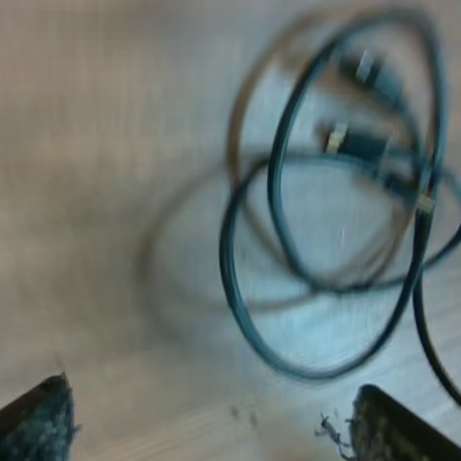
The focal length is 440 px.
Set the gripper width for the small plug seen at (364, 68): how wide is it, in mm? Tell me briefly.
The small plug seen at (364, 68) has a width of 17 millimetres.
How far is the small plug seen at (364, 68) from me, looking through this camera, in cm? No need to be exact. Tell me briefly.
The camera sees the small plug seen at (364, 68) at a depth of 21 centimetres.
